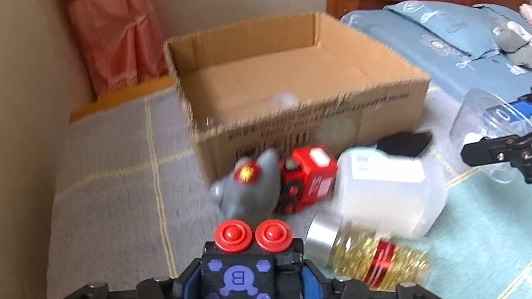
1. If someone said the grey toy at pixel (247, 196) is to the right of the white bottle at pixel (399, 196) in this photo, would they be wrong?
yes
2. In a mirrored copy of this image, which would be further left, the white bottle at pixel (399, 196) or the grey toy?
the white bottle
